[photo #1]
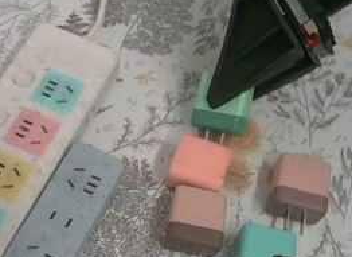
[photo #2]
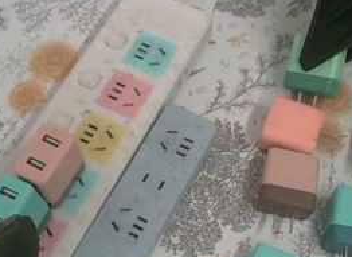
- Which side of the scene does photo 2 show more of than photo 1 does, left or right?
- Left
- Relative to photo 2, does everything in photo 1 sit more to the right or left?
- Left
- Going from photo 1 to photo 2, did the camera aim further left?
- Yes
